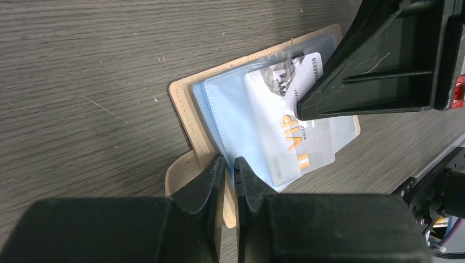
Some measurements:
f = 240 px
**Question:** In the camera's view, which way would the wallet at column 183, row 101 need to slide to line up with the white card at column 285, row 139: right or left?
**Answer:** Right.

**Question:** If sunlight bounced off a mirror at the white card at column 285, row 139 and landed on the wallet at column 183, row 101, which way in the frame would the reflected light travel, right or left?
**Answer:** Left.

